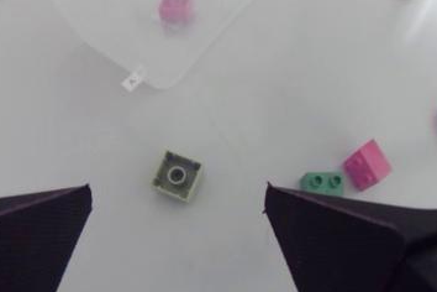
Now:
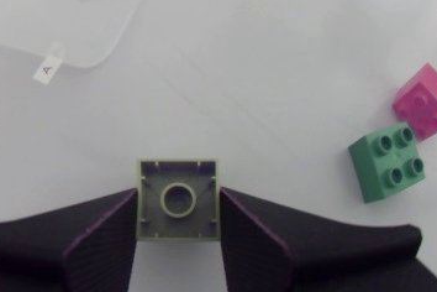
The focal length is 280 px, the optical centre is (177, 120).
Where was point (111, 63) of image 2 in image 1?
[174, 90]
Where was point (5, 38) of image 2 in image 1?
[104, 49]
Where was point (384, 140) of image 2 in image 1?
[317, 178]
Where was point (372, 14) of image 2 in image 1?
[359, 95]
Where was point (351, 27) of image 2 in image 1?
[336, 102]
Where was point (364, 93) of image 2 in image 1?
[325, 149]
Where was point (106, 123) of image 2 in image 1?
[162, 125]
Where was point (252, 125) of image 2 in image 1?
[244, 149]
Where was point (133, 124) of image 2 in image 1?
[178, 130]
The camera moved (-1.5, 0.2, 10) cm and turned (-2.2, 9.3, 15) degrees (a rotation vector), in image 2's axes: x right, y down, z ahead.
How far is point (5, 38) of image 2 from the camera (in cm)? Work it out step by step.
Same point in image 1: (104, 49)
Lens distortion: too large to triangulate
Depth ≈ 18.2 cm
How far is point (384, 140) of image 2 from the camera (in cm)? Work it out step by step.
Same point in image 1: (317, 178)
Lens distortion: too large to triangulate
Depth ≈ 10.5 cm
